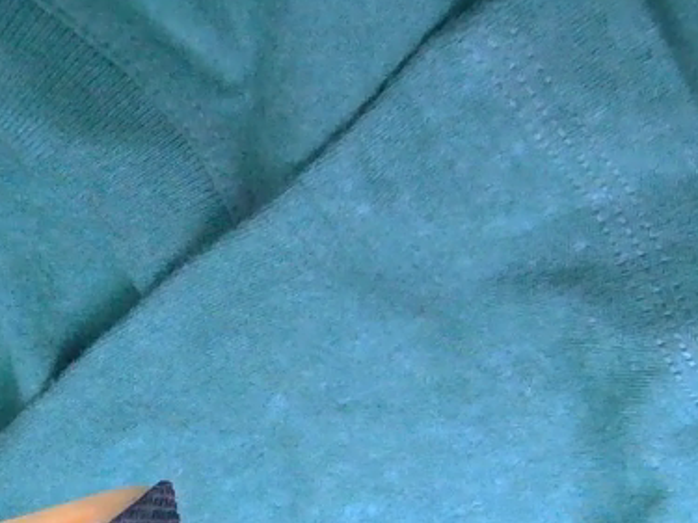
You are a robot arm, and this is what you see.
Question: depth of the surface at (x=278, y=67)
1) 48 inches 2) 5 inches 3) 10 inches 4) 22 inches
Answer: 2) 5 inches

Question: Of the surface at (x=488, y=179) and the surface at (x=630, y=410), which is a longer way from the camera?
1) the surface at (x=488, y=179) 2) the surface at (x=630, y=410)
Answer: 2) the surface at (x=630, y=410)

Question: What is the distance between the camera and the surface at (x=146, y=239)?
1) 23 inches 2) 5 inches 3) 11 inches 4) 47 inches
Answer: 2) 5 inches

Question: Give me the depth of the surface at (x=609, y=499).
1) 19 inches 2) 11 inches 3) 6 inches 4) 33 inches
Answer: 3) 6 inches

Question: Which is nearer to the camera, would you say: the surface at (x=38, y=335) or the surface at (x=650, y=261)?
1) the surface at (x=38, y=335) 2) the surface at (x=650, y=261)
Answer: 2) the surface at (x=650, y=261)

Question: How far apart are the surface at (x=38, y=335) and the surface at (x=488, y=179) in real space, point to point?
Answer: 4 inches.

